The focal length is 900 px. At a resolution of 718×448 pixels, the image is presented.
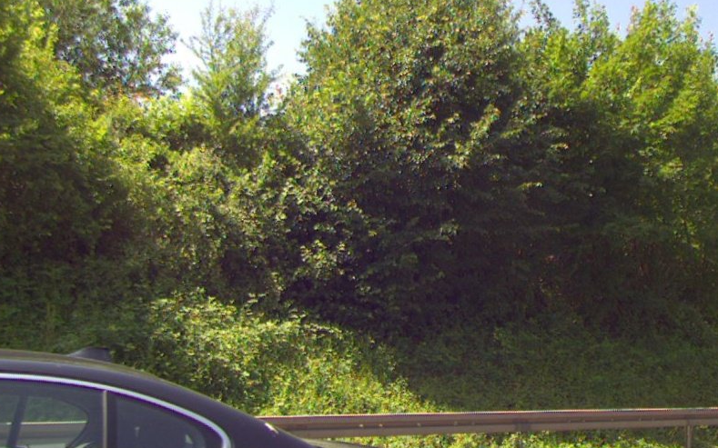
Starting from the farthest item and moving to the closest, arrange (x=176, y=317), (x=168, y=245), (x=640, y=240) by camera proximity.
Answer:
(x=640, y=240), (x=168, y=245), (x=176, y=317)

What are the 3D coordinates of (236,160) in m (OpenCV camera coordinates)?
(-2.33, -1.13, 17.05)

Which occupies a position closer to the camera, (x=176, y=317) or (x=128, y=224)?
(x=176, y=317)

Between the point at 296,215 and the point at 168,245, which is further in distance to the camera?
the point at 296,215

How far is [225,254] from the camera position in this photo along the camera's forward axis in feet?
52.6

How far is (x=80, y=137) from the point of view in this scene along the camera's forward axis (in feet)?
47.9

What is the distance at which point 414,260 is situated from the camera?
690 inches

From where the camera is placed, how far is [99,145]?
1503 cm

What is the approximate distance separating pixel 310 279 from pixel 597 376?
20.1 feet

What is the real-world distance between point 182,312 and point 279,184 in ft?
11.6

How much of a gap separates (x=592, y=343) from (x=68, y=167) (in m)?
10.9

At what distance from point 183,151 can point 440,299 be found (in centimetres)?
562

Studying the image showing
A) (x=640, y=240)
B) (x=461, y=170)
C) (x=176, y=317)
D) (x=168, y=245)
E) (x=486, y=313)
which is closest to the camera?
(x=176, y=317)

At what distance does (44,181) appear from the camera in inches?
605

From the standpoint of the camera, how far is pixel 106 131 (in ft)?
49.3

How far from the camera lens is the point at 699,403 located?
53.6ft

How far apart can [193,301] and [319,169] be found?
13.2 feet

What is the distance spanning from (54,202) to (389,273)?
6019 millimetres

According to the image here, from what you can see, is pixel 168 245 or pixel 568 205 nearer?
pixel 168 245

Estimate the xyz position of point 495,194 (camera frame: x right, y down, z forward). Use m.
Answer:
(2.55, -0.51, 17.14)

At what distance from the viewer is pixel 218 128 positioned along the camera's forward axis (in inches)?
699

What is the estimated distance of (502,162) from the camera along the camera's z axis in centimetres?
1735

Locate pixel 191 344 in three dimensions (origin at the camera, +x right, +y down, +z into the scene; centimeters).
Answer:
(-261, 180, 1376)
